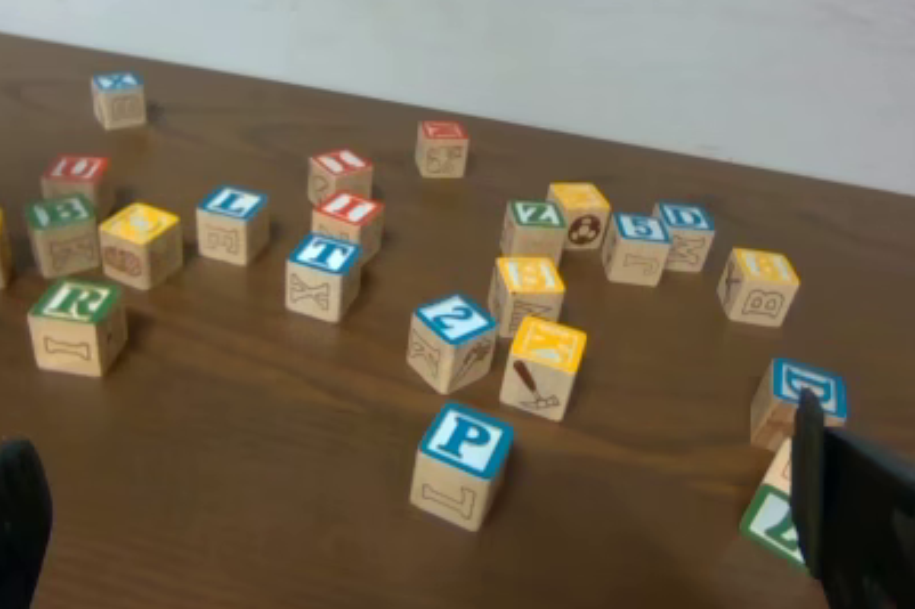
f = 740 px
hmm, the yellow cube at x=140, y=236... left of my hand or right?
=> left
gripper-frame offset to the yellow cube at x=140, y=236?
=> 14.0 centimetres to the left / 8.3 centimetres down / 26.5 centimetres forward
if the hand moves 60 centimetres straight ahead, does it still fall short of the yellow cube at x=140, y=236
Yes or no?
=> no
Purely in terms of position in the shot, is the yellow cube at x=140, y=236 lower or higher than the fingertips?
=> higher
